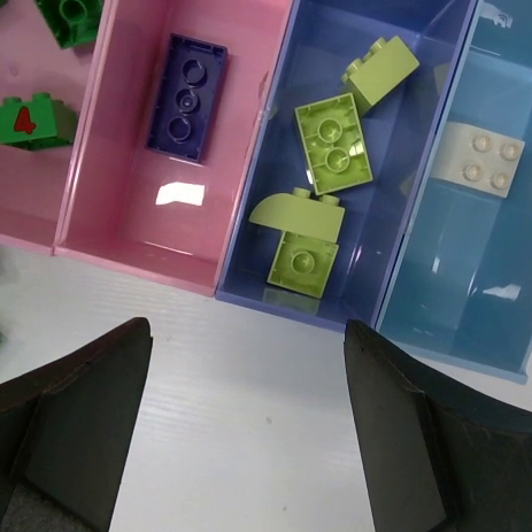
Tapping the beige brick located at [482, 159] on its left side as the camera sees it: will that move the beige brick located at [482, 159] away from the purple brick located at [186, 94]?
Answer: Yes.
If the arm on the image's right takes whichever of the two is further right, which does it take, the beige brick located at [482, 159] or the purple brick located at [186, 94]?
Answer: The beige brick.
